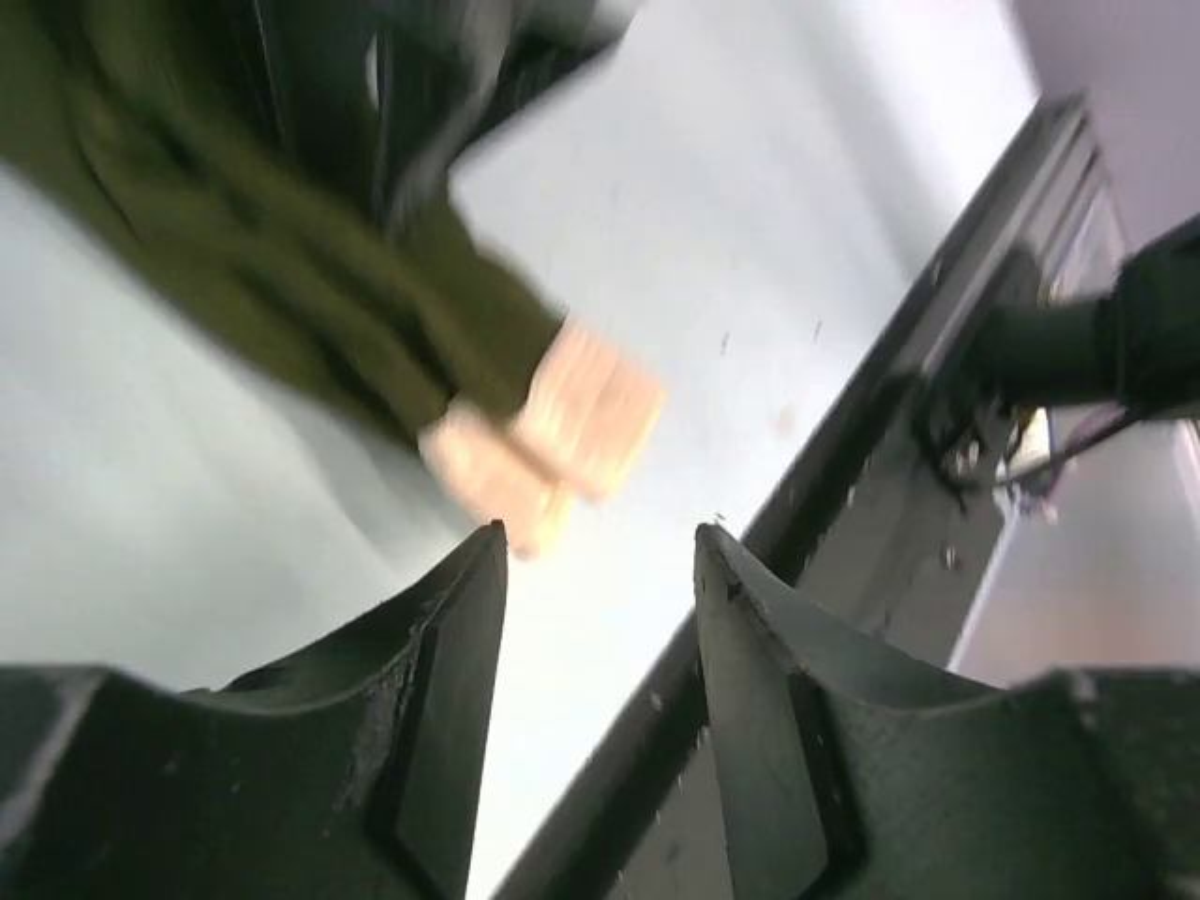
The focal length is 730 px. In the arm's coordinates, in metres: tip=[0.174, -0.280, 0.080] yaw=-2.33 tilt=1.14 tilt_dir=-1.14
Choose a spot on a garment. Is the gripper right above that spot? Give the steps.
Garment: at (126, 120)
Where the gripper would land: (432, 545)
Error right in the picture ≈ -0.081 m
Error up in the picture ≈ 0.093 m
Picture right, in the arm's axes = (cos(yaw), sin(yaw)) = (cos(-2.33), sin(-2.33)) = (-0.688, -0.725)
Picture up, in the arm's axes = (-sin(yaw), cos(yaw)) = (0.725, -0.688)
Move = error right × picture right + error up × picture up = -0.081 × (-0.688, -0.725) + 0.093 × (0.725, -0.688) = (0.123, -0.005) m
New position = tip + move = (0.174, -0.280) + (0.123, -0.005) = (0.297, -0.285) m
Length of the move = √(0.123² + (-0.005)²) = 0.123 m
Lined up (within 0.02 m)? 0.123 ≥ 0.02, so no
